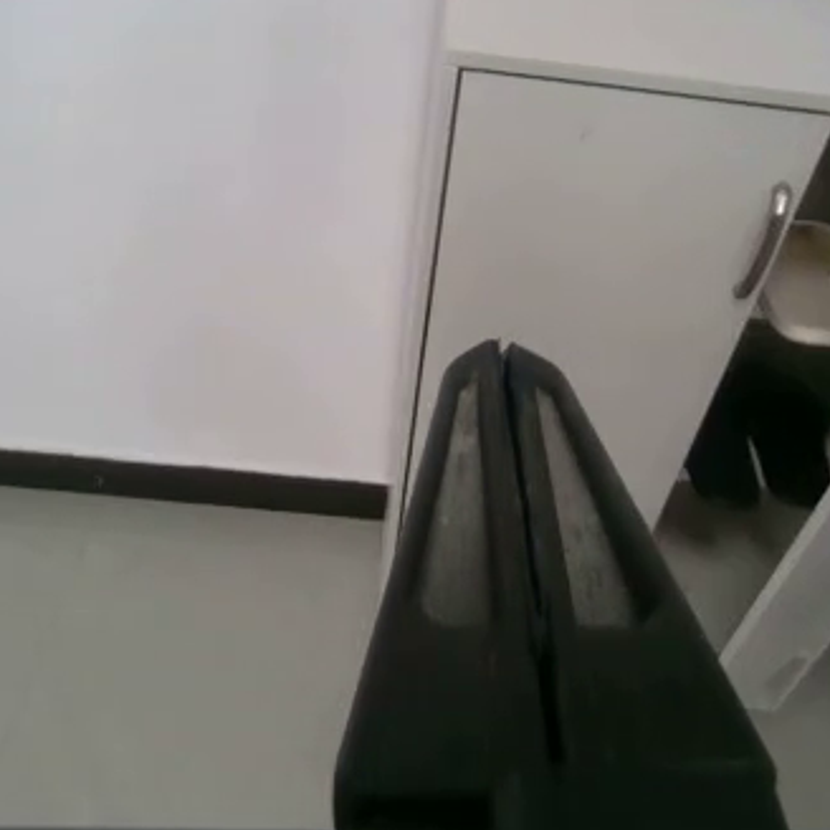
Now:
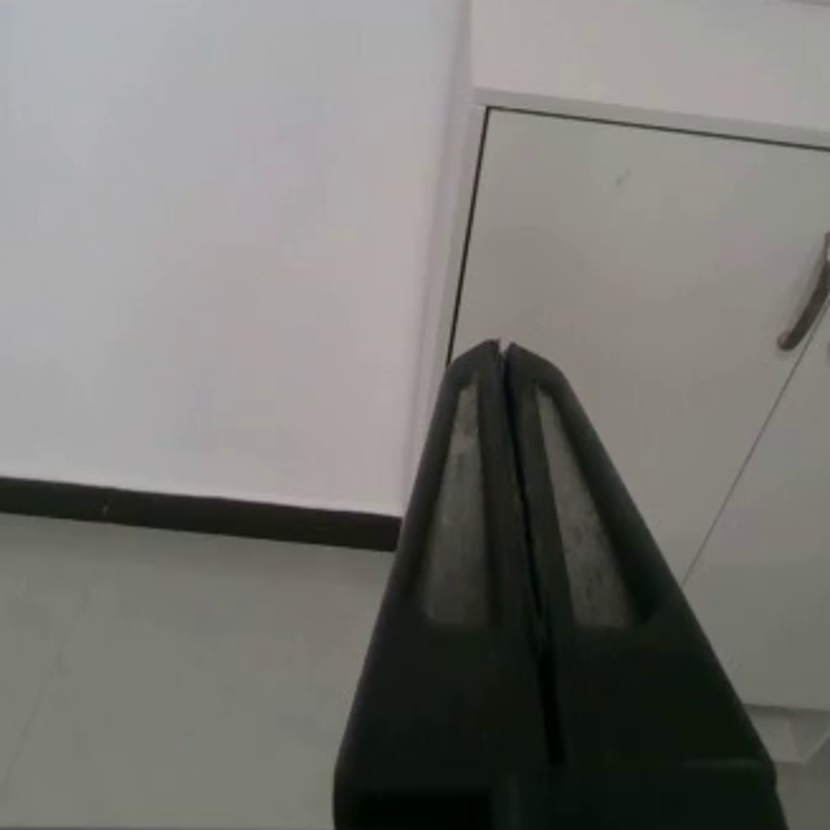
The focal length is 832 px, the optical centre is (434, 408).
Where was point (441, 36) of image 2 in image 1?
[419, 14]
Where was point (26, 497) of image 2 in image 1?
[23, 469]
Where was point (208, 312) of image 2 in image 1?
[200, 283]
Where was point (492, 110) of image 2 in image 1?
[464, 71]
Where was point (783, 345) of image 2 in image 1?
[737, 294]
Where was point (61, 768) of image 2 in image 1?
[62, 723]
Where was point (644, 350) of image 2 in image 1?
[609, 300]
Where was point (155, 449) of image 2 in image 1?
[149, 419]
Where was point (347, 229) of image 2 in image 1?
[333, 200]
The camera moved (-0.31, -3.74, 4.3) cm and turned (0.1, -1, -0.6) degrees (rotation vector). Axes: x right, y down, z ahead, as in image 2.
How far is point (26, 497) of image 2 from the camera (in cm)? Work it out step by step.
Same point in image 1: (23, 469)
Lens distortion: small
With the camera's turn undone = (23, 469) rotated by (-0.1, 1, 0.6) degrees = (40, 466)
Shift in y = 466 - 497 = -31 px
Pixels from centre = 466 - 408 = 58 px
Depth = (focal length * move down - pixels from centre * move ahead) / shift = (832 * (-3.74) - 58 * 4.3) / (-31) = (-3111.68 - 249.4) / (-31) = -3361.08 / (-31) = 108.4 cm
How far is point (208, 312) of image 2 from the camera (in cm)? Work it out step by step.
Same point in image 1: (200, 283)
Lens distortion: small
With the camera's turn undone = (200, 283) rotated by (-0.1, 1, 0.6) degrees = (217, 283)
Shift in y = 283 - 312 = -29 px
Pixels from centre = 283 - 408 = -125 px
Depth = (focal length * move down - pixels from centre * move ahead) / shift = (832 * (-3.74) - (-125) * 4.3) / (-29) = (-3111.68 - (-537.5)) / (-29) = -2574.18 / (-29) = 88.8 cm
